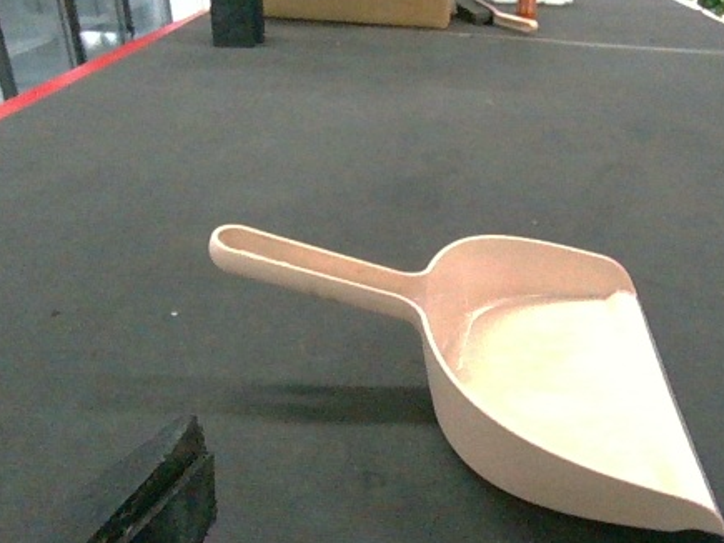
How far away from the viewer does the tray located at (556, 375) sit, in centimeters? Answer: 42.3 cm.
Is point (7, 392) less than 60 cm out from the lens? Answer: Yes.
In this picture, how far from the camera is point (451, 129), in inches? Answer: 34.6 in.
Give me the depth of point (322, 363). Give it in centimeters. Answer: 44.5 cm.
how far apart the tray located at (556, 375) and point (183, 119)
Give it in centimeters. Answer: 65.1 cm.
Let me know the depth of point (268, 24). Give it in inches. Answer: 57.2 in.
